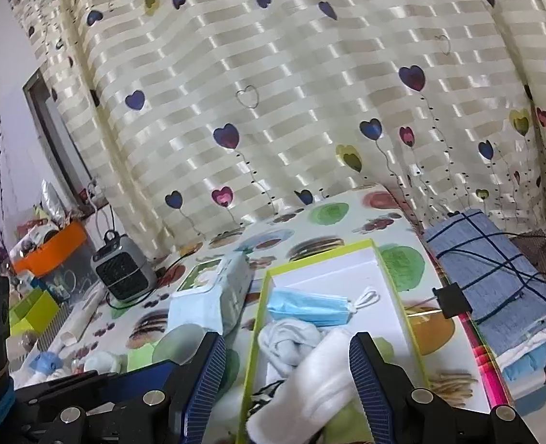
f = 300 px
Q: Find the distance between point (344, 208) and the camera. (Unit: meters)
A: 0.57m
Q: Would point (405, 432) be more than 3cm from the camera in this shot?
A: Yes
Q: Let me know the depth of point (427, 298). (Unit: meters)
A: 0.29m
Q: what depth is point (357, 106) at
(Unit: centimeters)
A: 57cm
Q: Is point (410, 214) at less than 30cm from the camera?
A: No
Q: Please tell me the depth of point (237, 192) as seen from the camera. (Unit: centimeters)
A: 71cm
